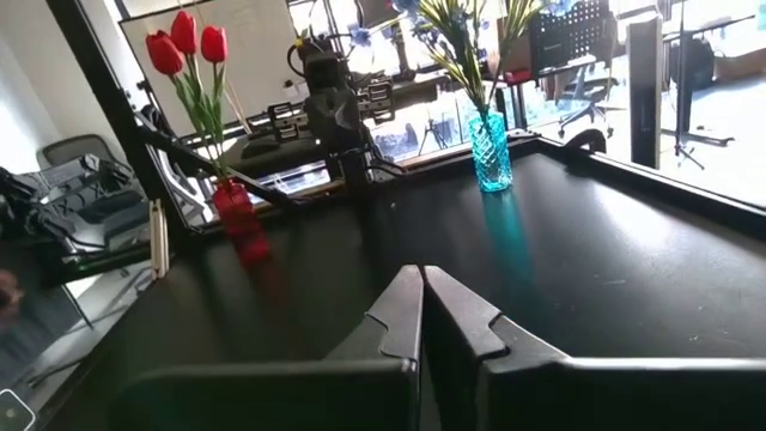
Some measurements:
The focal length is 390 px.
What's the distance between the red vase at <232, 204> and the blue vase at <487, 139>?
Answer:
They're about 15.9 inches apart.
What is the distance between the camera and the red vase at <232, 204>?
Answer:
Depth: 23.4 inches.
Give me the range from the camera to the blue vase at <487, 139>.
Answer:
I'd say 23.6 inches.
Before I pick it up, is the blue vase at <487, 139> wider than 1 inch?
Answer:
Yes
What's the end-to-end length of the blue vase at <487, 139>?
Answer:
It comes to about 4.4 inches.
